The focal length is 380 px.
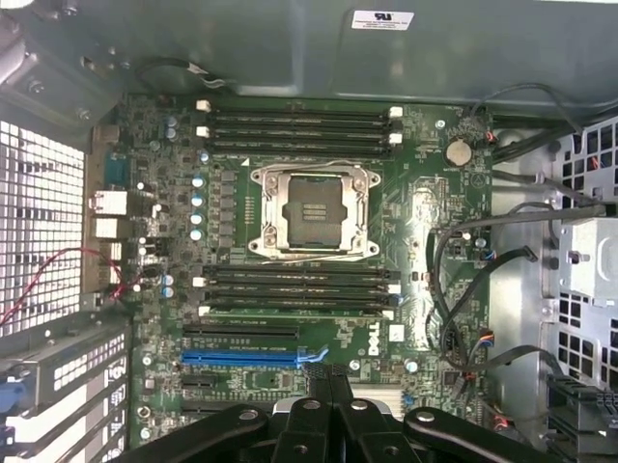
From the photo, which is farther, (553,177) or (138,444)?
(553,177)

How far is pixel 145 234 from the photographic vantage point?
302 mm

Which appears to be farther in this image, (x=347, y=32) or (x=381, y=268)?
(x=381, y=268)

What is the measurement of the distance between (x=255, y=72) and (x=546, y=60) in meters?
0.19

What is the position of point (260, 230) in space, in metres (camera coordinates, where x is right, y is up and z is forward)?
(-0.038, 0.005, 0.304)

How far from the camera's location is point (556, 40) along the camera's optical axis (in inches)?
8.22

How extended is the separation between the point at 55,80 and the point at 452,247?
0.29 meters

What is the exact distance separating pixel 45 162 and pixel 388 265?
0.804 feet

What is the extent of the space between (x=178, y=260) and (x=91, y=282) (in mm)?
63

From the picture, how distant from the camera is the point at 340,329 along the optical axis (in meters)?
0.30

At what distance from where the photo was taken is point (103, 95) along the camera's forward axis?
23.9 cm

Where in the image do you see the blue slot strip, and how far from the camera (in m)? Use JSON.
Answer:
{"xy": [253, 356], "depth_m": 0.297}

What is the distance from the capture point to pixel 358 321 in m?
0.30

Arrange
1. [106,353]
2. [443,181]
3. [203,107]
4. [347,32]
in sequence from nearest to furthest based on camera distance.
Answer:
[347,32] → [106,353] → [203,107] → [443,181]

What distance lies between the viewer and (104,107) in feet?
0.81

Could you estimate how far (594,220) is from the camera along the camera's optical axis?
0.23 metres

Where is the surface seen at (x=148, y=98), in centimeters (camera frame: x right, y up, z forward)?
(-12.9, 11.1, 30.4)

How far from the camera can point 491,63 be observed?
0.783ft
